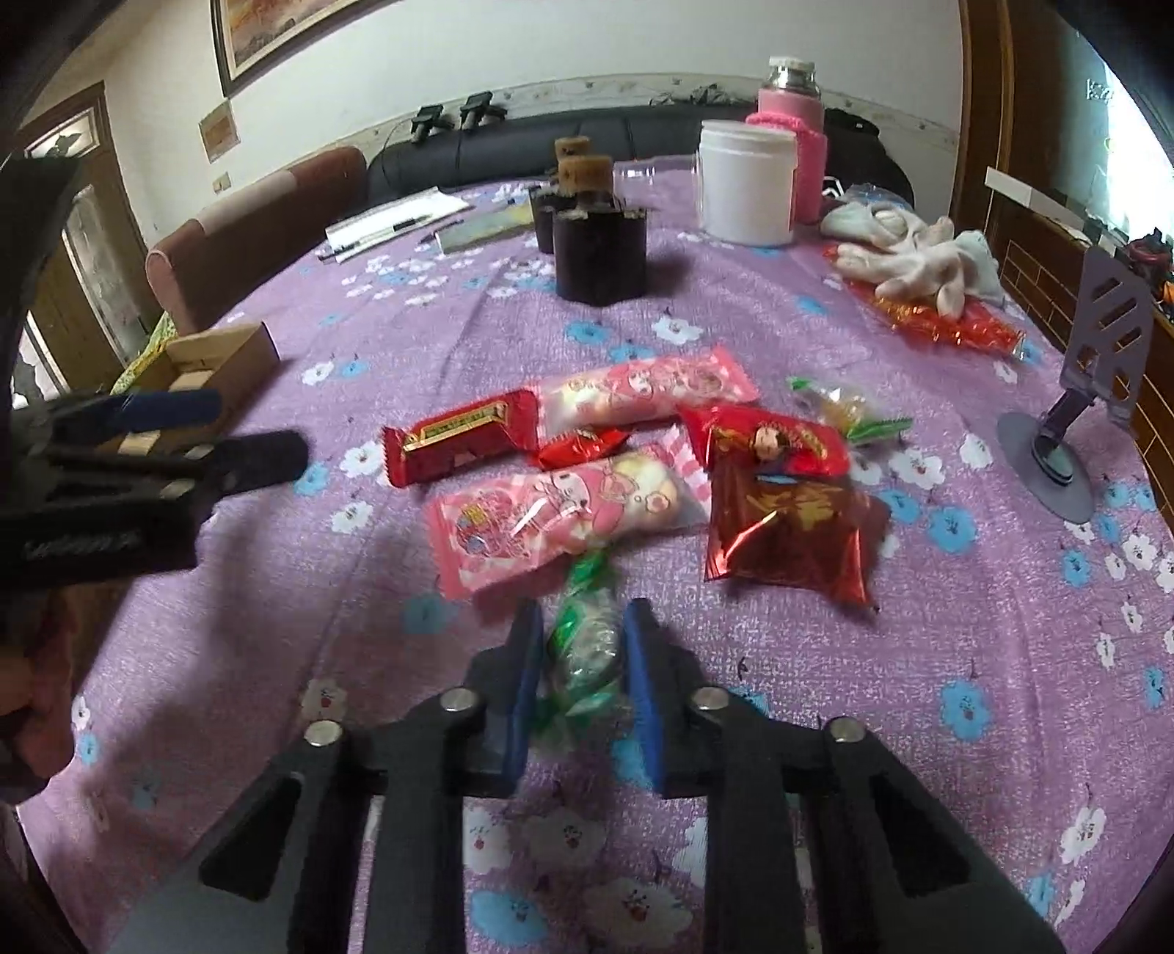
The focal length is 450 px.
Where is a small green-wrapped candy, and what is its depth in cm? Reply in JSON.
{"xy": [588, 646], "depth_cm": 10.9}
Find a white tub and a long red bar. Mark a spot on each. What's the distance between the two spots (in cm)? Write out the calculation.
White tub: pixel (744, 183), depth ≈ 27.7 cm
Long red bar: pixel (458, 437), depth ≈ 17.0 cm
Offset in the image plane ≈ 28.1 cm
Depth offset = 27.7 − 17.0 = 10.7 cm
Straight-line distance = √(offset in the image plane² + depth offset²) = √(28.1² + 10.7²) = 30.1 cm
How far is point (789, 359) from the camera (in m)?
0.21
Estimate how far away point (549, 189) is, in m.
0.30
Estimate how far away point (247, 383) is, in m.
0.25
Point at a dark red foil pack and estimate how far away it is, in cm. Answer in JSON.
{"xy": [791, 528], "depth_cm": 12.0}
